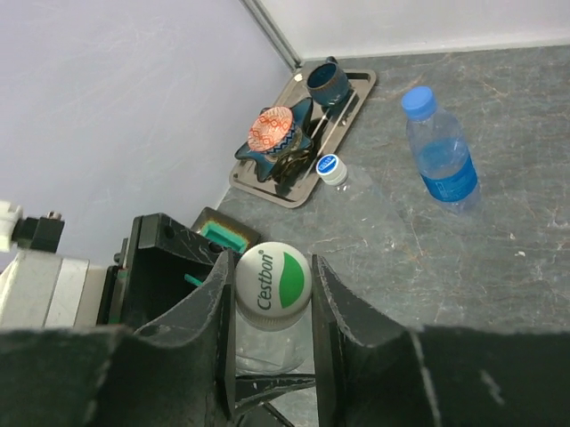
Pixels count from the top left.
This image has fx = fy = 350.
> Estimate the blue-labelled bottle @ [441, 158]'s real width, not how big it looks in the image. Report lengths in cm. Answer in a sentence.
The estimated width of the blue-labelled bottle @ [441, 158] is 6.3 cm.
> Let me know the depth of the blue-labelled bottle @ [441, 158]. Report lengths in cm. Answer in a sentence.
From the lens, the blue-labelled bottle @ [441, 158] is about 40.8 cm away.
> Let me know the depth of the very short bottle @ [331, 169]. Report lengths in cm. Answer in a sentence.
The camera depth at the very short bottle @ [331, 169] is 40.0 cm.
